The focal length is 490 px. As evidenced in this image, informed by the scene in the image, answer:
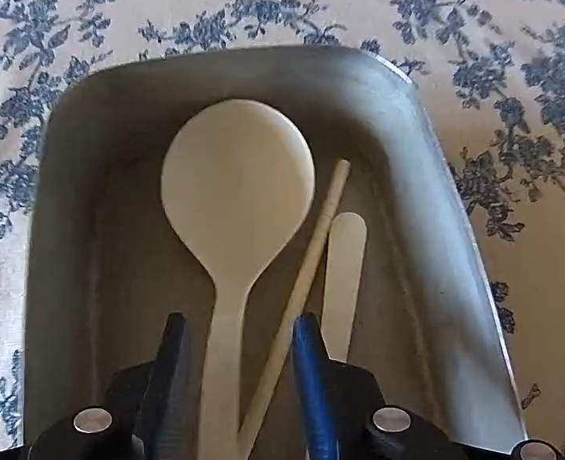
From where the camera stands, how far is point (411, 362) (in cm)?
16.4

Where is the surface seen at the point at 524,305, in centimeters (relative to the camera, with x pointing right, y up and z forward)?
(9.7, -3.1, 17.7)

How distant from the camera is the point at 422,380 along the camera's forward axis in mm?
161

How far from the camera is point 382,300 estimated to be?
17.5cm

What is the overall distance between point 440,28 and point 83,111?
0.21 meters

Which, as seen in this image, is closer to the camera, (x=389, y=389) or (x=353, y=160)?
(x=389, y=389)

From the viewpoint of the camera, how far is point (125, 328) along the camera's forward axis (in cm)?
16.4

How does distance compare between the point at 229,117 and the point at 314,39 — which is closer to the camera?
the point at 229,117

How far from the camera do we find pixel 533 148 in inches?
8.51

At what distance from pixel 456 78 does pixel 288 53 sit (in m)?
0.12

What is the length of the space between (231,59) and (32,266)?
0.318 feet

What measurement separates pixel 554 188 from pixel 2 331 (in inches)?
9.69

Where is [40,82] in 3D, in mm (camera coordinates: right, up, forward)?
(-125, 76, 222)

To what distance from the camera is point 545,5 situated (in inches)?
11.13

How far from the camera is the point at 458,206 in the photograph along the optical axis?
0.434 feet

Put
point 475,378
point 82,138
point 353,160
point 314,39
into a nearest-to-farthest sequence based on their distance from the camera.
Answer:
1. point 475,378
2. point 82,138
3. point 353,160
4. point 314,39

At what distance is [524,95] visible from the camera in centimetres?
23.4

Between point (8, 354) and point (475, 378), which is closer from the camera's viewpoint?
point (475, 378)

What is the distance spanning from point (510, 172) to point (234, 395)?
157mm

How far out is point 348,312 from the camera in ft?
0.54

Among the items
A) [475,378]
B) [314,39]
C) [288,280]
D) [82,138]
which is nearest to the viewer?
[475,378]

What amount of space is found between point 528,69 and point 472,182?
9.9cm

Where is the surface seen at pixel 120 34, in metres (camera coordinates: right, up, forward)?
(-0.087, 0.107, 0.241)
